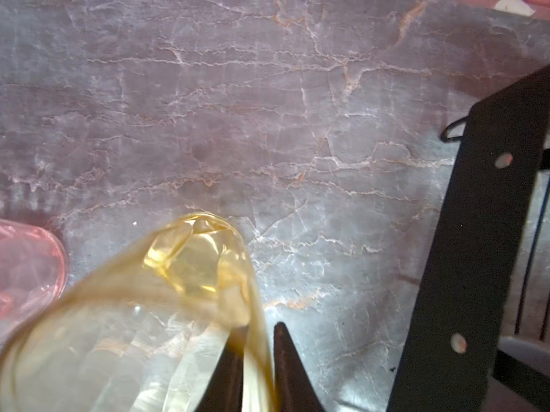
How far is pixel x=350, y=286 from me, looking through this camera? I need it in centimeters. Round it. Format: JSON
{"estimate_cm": 18}

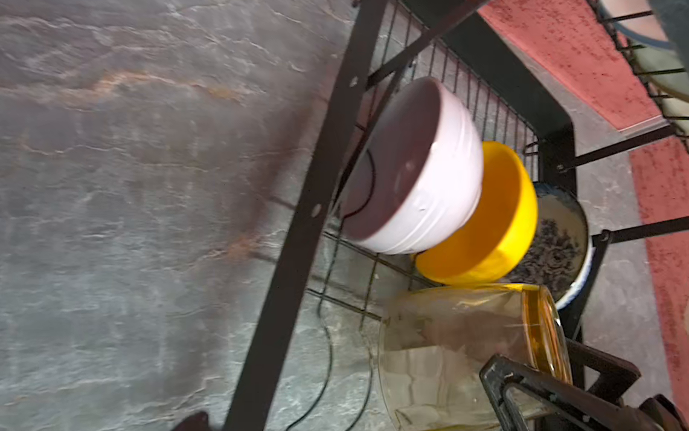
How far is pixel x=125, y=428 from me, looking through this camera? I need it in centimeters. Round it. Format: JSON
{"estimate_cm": 22}

